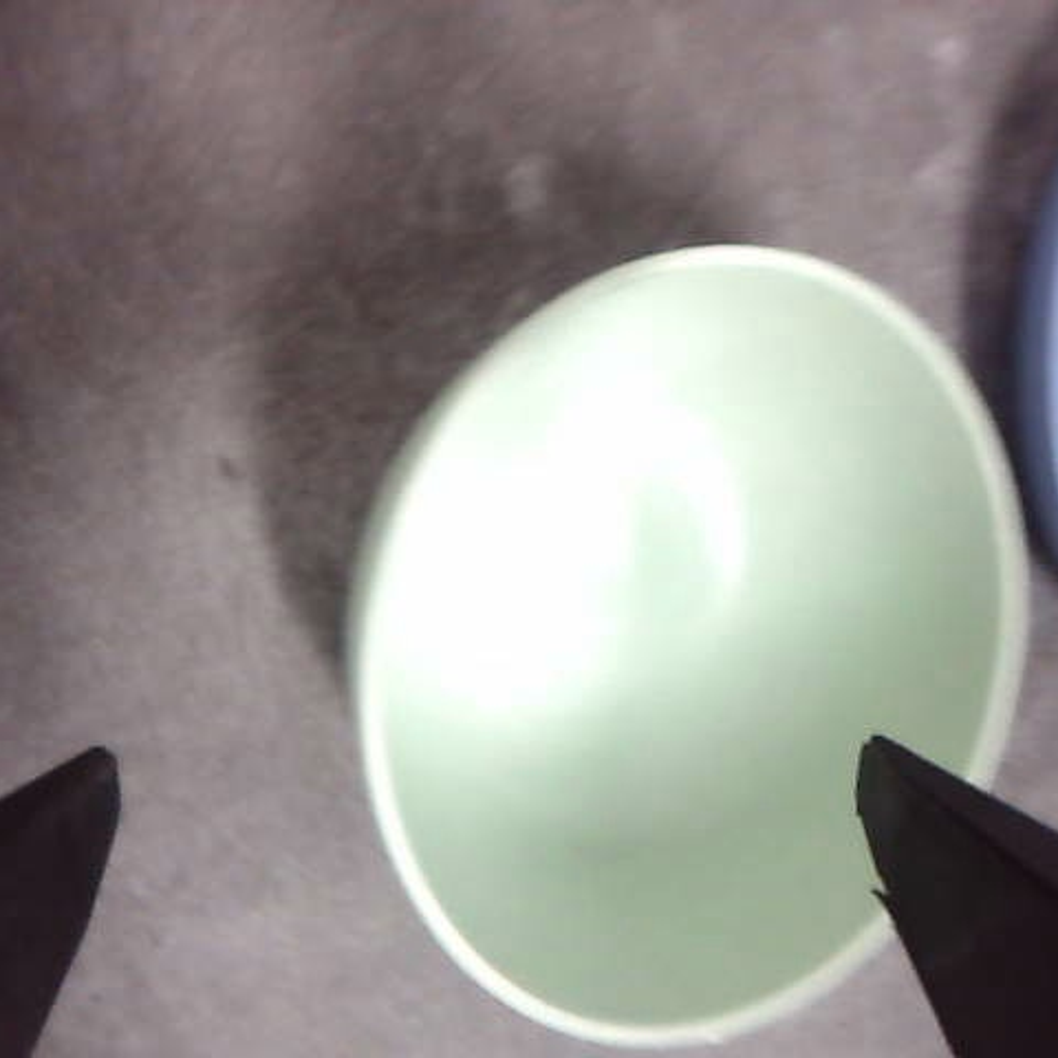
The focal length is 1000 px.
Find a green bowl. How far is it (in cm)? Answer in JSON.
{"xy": [693, 545], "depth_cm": 22.4}
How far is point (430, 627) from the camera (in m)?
0.20
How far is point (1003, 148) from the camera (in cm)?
26.0
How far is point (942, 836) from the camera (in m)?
0.10
